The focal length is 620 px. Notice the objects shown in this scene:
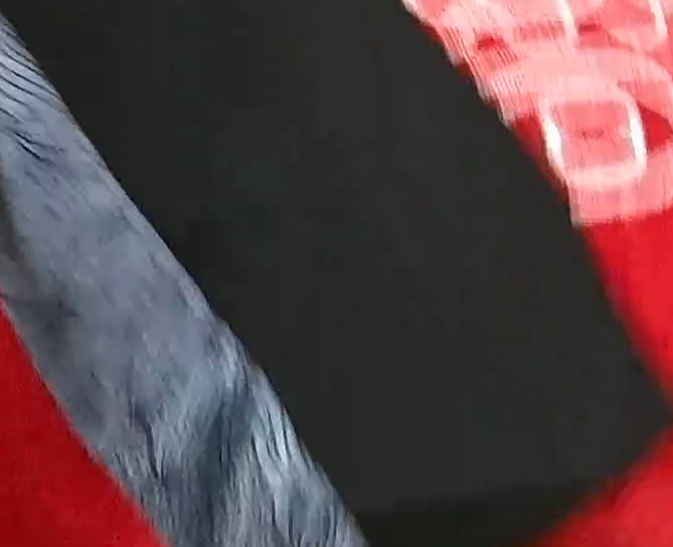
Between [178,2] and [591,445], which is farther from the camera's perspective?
[178,2]

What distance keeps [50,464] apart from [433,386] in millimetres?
113

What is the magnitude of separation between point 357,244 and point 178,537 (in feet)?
0.32

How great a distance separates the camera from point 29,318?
17.1cm

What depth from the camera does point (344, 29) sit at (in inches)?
7.67

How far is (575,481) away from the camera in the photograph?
0.16 metres

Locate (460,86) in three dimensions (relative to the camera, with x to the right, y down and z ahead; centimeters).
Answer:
(3.9, -5.9, 18.5)

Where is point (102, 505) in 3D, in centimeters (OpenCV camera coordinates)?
(-6.8, 6.5, 16.0)

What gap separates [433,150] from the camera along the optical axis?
0.18 metres

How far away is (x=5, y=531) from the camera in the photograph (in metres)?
0.16

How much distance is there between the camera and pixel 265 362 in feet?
0.54

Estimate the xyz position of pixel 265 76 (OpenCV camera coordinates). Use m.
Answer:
(-0.020, -0.063, 0.189)

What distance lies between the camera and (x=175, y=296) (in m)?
0.17

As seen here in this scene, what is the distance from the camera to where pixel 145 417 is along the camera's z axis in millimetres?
164

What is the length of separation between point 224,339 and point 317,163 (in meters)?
0.06

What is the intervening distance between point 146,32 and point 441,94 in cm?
9.8

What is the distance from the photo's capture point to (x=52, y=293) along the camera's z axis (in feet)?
0.56

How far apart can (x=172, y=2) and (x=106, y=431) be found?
14.7cm

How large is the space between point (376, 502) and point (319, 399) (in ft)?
0.10
